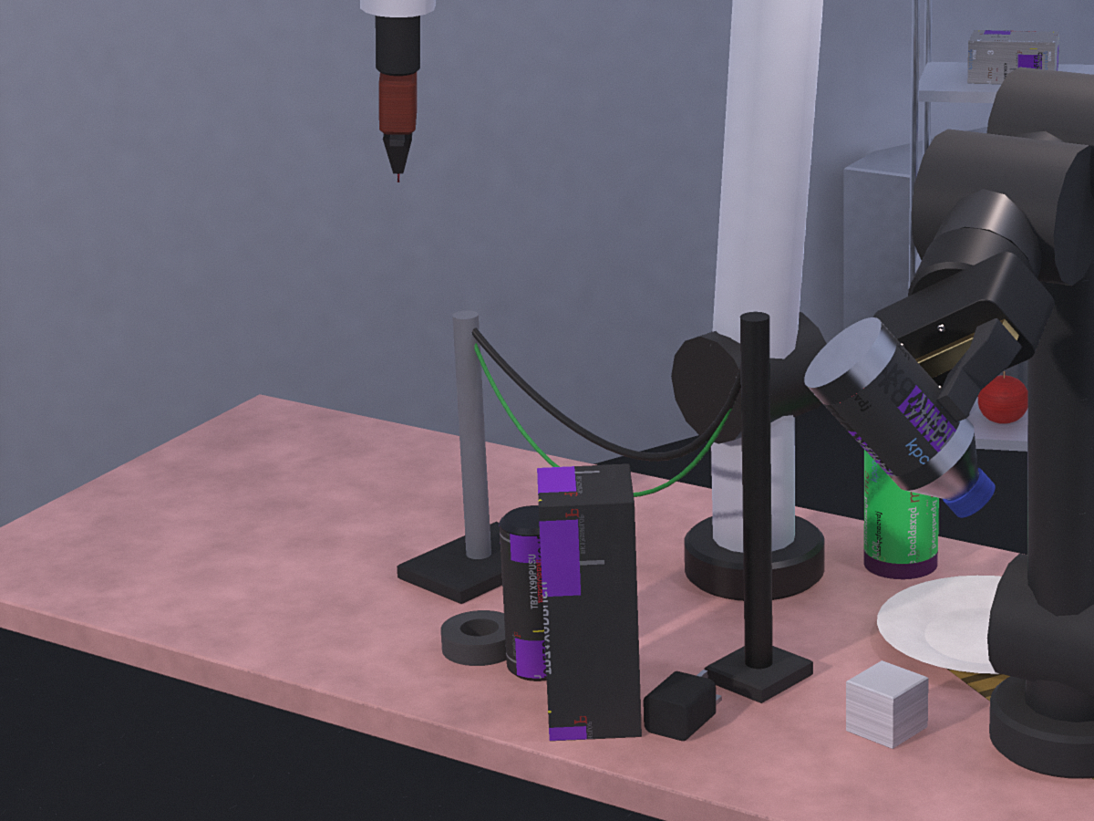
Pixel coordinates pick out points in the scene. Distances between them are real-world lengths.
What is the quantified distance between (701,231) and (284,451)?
2.194 m

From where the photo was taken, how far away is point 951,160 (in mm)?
1649

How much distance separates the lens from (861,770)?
185.5 cm

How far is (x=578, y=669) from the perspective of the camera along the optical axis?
6.209 ft

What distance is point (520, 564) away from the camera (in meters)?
1.968

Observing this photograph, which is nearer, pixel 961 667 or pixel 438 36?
pixel 961 667

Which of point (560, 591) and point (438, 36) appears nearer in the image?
point (560, 591)

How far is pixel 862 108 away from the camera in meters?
4.689

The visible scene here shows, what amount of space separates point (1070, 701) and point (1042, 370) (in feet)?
0.853

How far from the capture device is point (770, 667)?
1.981m

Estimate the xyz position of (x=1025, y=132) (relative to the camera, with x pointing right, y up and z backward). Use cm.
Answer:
(31.7, 18.4, -166.3)

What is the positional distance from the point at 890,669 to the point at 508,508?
527mm

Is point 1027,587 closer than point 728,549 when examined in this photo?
Yes

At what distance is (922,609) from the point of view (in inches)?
81.73

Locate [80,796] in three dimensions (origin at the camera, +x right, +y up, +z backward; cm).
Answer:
(-66.1, -54.7, -355.2)

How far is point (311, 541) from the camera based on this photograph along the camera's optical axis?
7.479 ft

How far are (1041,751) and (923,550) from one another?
349 mm

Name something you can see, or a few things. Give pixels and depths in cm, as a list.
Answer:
- charger (680, 705): 189.5 cm
- bottle (899, 416): 148.8 cm
